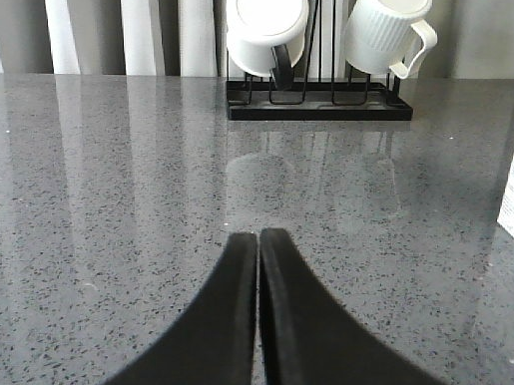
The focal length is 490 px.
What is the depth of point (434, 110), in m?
0.638
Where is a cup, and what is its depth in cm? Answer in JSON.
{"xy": [392, 3], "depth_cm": 51.8}
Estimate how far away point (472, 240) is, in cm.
35.1
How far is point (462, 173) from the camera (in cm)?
46.0
